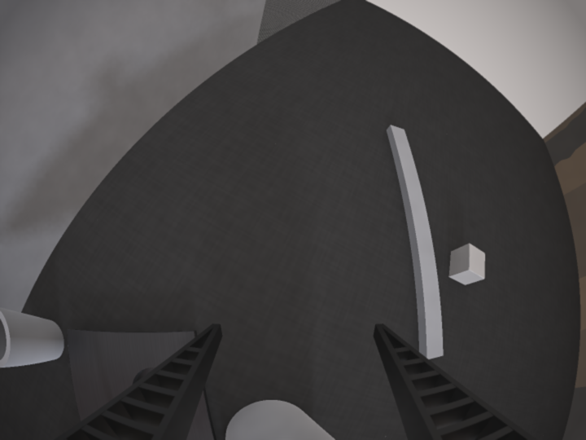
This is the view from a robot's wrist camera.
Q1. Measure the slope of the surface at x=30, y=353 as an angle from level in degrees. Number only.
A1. 88

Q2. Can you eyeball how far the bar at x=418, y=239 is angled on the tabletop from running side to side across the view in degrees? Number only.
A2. 89

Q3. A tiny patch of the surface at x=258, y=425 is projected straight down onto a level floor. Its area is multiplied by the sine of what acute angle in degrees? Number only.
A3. 1

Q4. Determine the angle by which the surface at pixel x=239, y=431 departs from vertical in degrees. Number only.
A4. 1

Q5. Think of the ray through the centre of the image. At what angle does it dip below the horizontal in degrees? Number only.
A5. 62

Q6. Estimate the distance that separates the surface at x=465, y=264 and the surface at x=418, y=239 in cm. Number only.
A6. 6.5

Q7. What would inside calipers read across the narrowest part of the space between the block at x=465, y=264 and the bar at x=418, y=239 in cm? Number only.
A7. 3.2

